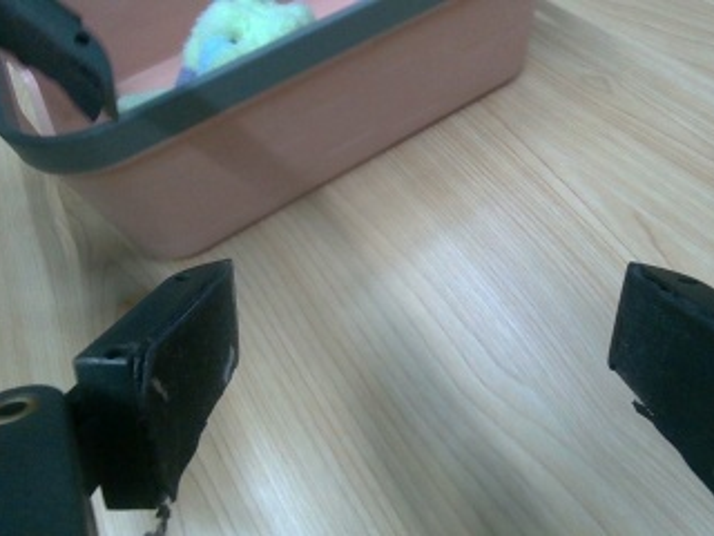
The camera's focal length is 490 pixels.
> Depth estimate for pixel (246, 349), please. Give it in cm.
21.5 cm.
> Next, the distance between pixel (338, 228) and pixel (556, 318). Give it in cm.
11.0 cm.
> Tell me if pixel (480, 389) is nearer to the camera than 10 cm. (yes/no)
No.
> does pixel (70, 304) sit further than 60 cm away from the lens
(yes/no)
No.
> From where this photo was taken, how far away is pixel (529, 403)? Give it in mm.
182 mm.
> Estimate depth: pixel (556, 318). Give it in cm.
19.9 cm.
